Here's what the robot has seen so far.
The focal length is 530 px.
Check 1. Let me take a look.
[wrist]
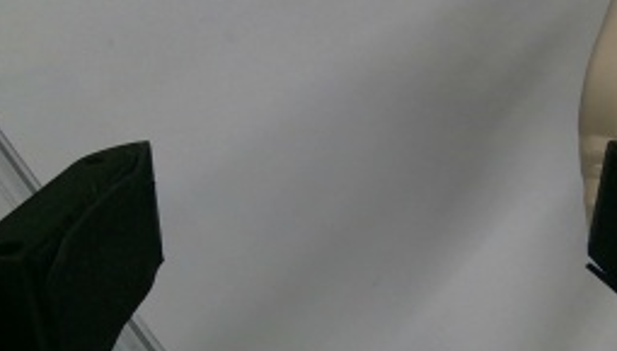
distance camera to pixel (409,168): 276 mm
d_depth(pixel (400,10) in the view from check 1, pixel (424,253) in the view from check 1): 85 mm
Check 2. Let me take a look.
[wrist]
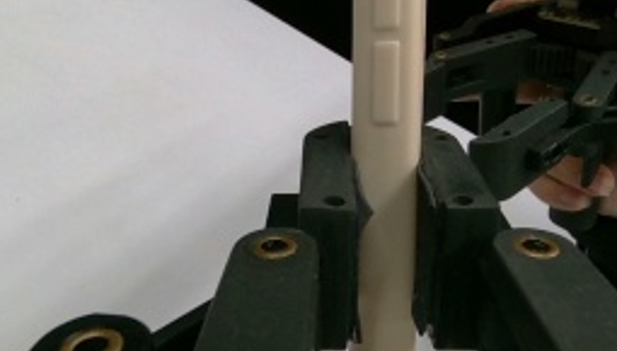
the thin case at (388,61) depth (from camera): 91 mm
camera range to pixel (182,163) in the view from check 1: 260 mm
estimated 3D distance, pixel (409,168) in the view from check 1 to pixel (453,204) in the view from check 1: 30 mm
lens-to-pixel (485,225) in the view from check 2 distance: 75 mm
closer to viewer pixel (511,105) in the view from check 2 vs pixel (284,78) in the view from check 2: pixel (511,105) in the view from check 2
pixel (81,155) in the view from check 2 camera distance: 325 mm
